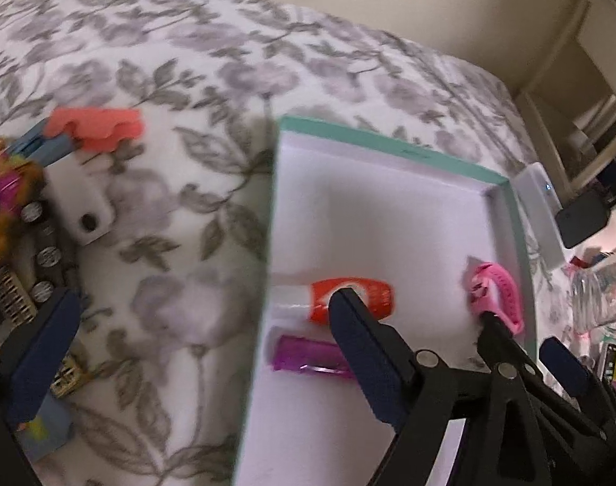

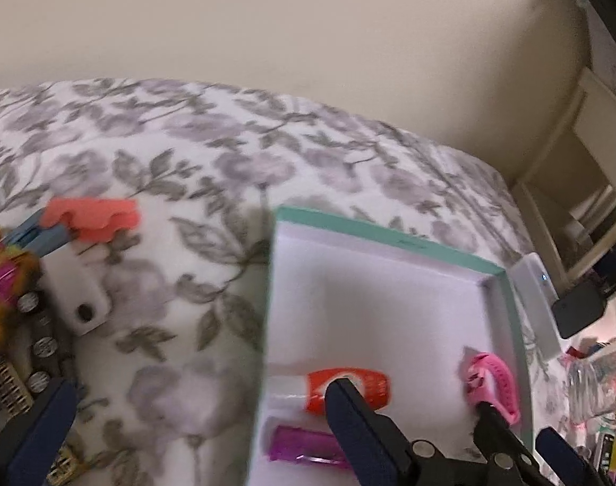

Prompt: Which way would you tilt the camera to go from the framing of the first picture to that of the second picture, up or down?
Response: up

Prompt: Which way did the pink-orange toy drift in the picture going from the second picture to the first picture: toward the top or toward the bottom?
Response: toward the top

